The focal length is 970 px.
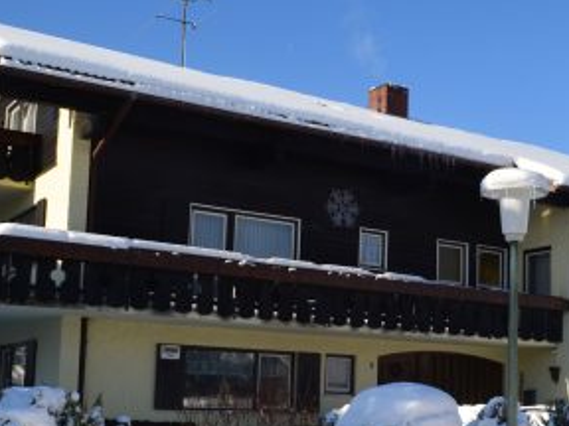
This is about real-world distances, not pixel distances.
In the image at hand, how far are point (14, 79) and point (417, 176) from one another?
934 centimetres

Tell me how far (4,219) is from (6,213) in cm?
29

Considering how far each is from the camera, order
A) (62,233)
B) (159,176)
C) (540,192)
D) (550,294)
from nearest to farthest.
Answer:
(540,192) < (62,233) < (159,176) < (550,294)

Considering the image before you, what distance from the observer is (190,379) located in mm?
17311

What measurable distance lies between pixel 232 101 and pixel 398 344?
635 cm

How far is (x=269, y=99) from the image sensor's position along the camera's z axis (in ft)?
64.3

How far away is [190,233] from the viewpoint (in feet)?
60.1

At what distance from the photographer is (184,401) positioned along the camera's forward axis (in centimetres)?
1710

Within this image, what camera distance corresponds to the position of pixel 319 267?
17478 millimetres

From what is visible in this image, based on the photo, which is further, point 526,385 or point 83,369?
point 526,385

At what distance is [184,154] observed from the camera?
18.3 m

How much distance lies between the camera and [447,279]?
21927 mm

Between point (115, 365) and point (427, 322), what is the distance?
6.05 m

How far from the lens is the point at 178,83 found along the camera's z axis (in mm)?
17020

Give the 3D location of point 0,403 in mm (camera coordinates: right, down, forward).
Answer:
(-2623, 1767, 8999)

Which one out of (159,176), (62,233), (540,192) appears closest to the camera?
(540,192)

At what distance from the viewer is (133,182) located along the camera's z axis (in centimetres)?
1768

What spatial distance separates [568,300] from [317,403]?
6508 millimetres

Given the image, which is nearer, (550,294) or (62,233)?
(62,233)

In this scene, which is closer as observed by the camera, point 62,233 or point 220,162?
point 62,233

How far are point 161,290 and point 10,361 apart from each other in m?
4.88

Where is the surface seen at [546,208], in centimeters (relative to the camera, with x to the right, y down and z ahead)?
(610, -12, 2246)

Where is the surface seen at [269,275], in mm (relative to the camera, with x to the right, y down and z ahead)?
(-249, 1061, 16489)
